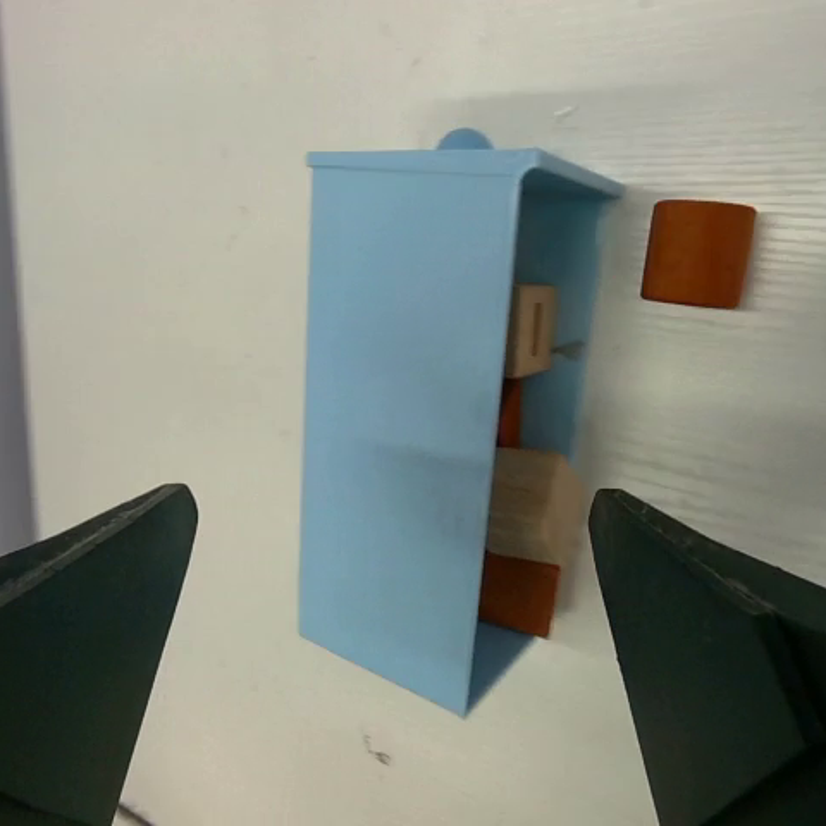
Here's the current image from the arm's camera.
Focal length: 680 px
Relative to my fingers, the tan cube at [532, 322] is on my right.
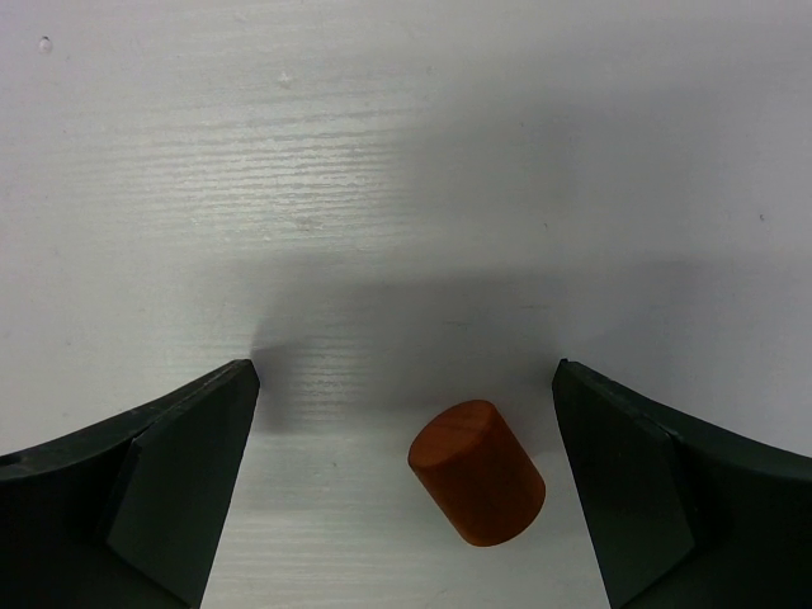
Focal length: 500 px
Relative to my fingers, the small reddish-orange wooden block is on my right.
